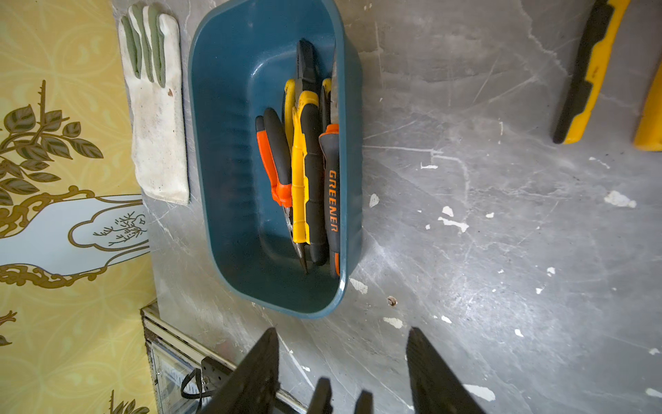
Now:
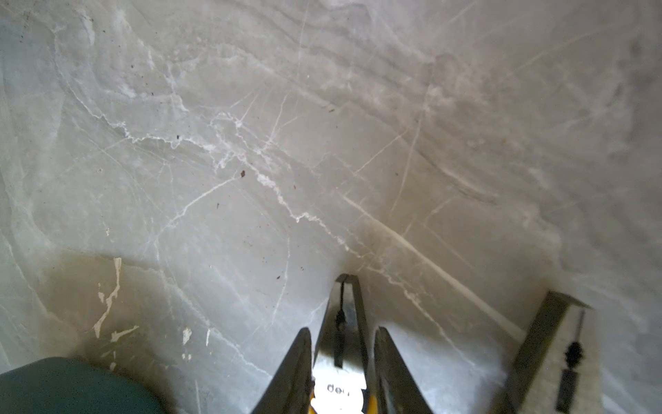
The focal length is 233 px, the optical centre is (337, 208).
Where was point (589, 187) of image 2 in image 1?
out of view
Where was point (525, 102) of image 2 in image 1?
out of view
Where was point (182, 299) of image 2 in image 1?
out of view
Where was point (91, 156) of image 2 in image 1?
out of view
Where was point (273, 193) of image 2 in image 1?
out of view
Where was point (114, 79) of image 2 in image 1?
out of view
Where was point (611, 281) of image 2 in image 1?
out of view
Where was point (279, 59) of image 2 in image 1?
out of view
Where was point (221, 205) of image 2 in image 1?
out of view
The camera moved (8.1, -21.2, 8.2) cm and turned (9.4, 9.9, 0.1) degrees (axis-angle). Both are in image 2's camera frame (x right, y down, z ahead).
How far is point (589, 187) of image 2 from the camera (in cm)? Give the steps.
Same point in image 1: out of view, so can't triangulate
Depth by eye ~ 8.4 cm
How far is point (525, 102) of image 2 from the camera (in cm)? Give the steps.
Same point in image 1: out of view, so can't triangulate
Depth by eye ~ 8.9 cm
